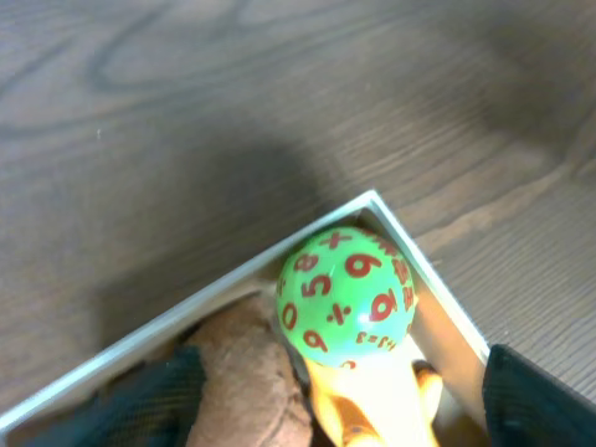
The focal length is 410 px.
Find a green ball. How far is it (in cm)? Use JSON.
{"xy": [348, 299], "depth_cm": 16.1}
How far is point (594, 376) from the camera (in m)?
0.281
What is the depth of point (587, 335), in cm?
28.8
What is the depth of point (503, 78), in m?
0.337
